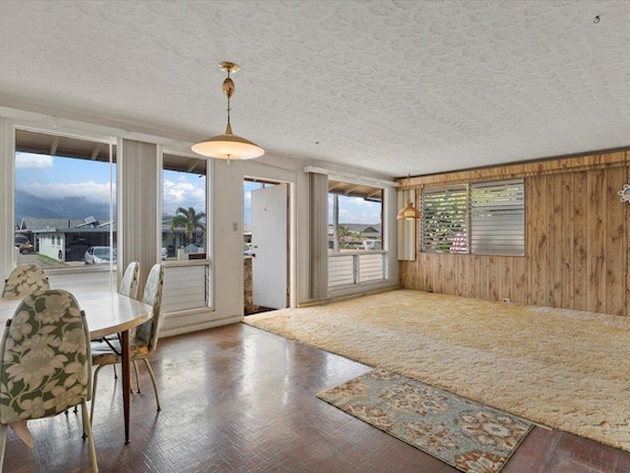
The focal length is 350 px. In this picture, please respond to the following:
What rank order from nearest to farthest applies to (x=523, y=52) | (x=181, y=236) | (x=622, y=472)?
(x=622, y=472), (x=523, y=52), (x=181, y=236)

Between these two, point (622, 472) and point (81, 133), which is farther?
point (81, 133)

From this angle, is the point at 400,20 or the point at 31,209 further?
the point at 31,209

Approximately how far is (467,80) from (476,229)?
435 centimetres

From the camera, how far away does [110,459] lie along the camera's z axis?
1.96m

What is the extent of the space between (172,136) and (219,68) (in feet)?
6.53

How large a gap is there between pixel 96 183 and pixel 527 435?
450 centimetres

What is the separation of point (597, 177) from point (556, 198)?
0.60 m

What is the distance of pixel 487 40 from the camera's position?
228cm

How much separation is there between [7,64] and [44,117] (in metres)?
0.80

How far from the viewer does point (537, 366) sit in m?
3.26

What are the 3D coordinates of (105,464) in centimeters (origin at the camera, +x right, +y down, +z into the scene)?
(-115, 126, 192)

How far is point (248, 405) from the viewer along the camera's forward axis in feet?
8.44

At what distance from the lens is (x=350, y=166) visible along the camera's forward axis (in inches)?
258

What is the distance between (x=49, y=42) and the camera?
2294 mm

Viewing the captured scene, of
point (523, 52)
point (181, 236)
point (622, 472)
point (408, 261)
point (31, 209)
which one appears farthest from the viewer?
point (408, 261)

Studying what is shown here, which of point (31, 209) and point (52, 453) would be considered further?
point (31, 209)

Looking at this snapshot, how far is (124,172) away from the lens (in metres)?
3.88

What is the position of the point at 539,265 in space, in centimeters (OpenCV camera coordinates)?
(382, 49, 591)

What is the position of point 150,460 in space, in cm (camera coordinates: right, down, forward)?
(-93, 126, 196)

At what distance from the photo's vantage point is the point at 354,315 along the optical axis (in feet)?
17.3

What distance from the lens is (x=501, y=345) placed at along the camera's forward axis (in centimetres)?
387

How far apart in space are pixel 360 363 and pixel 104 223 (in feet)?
10.3
